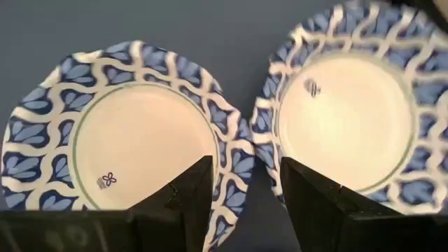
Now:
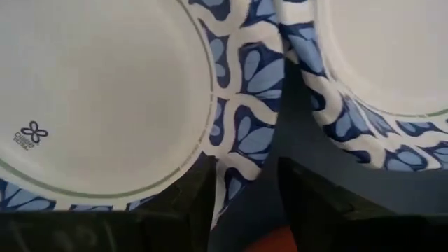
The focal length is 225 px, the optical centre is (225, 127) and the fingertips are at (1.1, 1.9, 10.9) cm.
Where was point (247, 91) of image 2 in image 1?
[233, 171]
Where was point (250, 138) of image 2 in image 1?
[233, 198]
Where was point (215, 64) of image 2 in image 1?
[220, 153]
